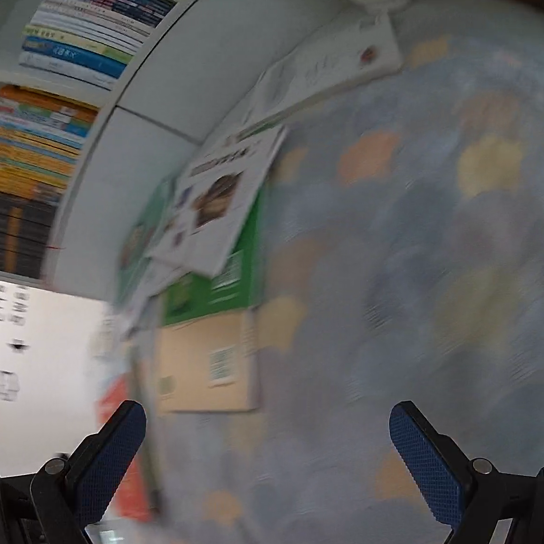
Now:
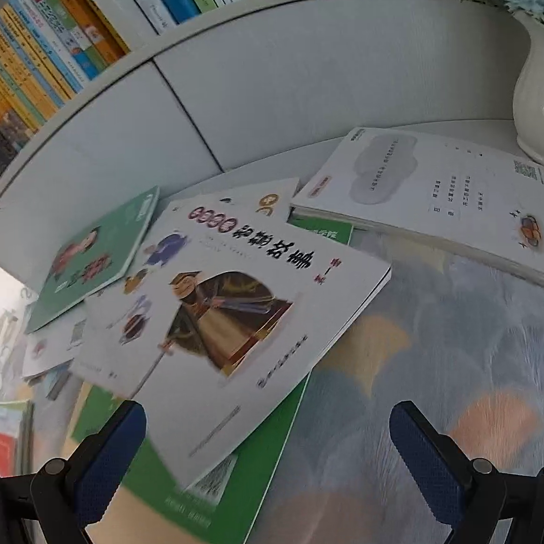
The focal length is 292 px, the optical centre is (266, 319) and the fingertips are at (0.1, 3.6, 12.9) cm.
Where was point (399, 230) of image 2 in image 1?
[291, 107]
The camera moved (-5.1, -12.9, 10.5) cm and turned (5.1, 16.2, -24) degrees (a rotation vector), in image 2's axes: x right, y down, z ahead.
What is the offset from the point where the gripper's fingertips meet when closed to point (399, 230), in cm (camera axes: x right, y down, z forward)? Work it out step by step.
Same point in image 1: (291, 107)
Lens distortion: too large to triangulate
Estimated depth: about 17.5 cm
Right of the camera: about 9.0 cm
Down from the camera: about -6.0 cm
From the fingertips = (right, down, depth) - fingertips = (9.0, -6.0, 17.5) - (0.1, 3.6, 12.9) = (8.9, -9.6, 4.6) cm
If I closed now, would that point be between the fingertips? no
